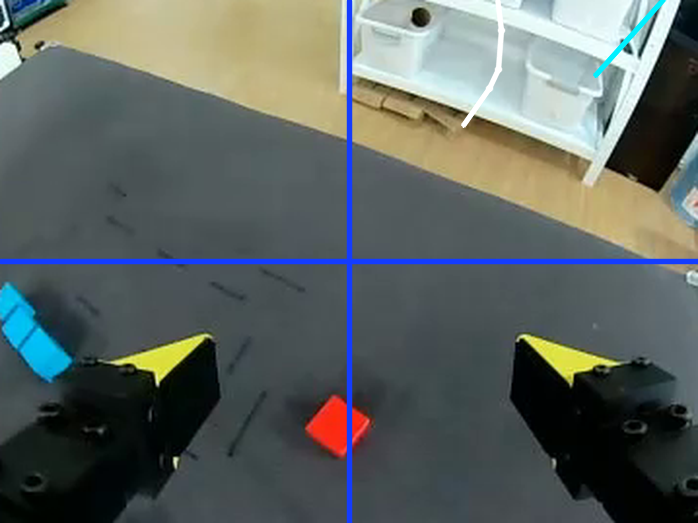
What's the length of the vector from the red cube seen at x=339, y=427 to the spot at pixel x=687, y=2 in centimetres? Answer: 173.7 centimetres.
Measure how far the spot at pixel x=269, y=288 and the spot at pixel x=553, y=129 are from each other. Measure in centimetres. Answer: 142.7 centimetres.
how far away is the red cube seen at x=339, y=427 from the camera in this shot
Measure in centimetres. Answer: 25.0 centimetres.
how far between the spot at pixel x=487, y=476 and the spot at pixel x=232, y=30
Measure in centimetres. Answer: 240.5 centimetres.
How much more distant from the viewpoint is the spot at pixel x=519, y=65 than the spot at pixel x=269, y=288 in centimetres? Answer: 125.6 centimetres.
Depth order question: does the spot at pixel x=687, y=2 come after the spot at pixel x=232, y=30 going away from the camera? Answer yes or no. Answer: No.
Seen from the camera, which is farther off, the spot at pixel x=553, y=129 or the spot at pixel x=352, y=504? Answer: The spot at pixel x=553, y=129.
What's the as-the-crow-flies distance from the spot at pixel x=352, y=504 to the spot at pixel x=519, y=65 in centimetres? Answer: 187.5 centimetres.
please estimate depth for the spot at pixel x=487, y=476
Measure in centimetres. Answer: 25.4 centimetres.
